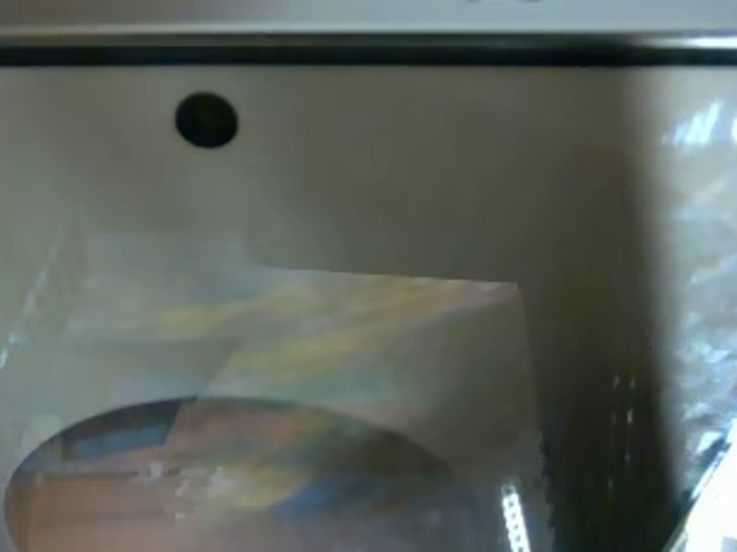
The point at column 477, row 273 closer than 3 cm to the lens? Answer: no
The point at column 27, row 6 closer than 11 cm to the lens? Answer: yes
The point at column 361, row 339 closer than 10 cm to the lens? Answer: yes
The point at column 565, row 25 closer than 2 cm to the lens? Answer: no
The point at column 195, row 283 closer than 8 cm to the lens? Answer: yes
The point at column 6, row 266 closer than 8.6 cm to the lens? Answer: yes
